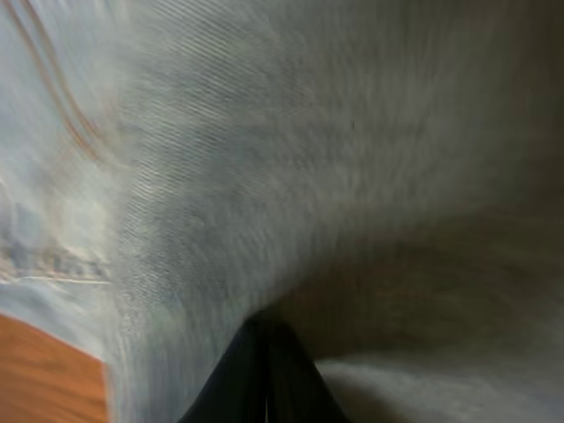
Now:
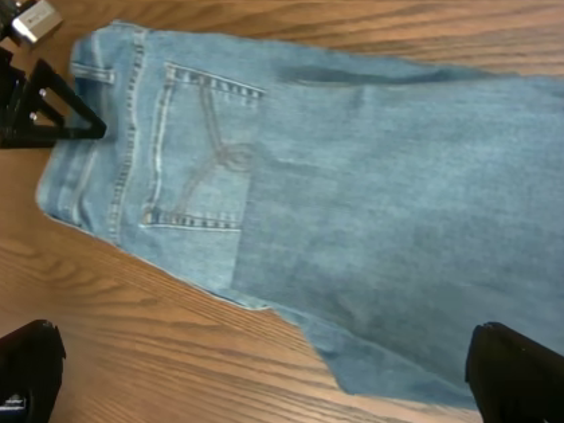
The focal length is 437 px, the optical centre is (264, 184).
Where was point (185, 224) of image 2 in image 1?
[71, 275]
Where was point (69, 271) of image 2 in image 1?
out of view
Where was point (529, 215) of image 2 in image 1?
out of view
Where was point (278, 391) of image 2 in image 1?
out of view
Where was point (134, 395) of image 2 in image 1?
out of view
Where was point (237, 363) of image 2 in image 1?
out of view
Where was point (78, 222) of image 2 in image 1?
out of view
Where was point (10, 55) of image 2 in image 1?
out of view
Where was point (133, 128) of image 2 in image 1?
out of view
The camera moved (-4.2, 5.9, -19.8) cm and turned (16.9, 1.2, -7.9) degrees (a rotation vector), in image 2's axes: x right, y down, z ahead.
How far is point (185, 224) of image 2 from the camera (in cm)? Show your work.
In image 1: (71, 275)
Lens distortion: small
Without the rotation = (71, 275) rotated by (-16.9, -1.2, 7.9) degrees = (17, 391)
Disparity in x = 17 - 185 = -168 px
Pixels from centre = 17 - 264 = -247 px
Depth = (focal length * move right - pixels from centre * move ahead) / disparity = (437 * (-4.2) - (-247) * (-19.8)) / (-168) = (-1835.4 - 4890.6) / (-168) = -6726 / (-168) = 40.0 cm
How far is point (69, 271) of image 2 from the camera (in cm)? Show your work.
In image 1: out of view, so can't triangulate
Depth by eye ~ 47.4 cm
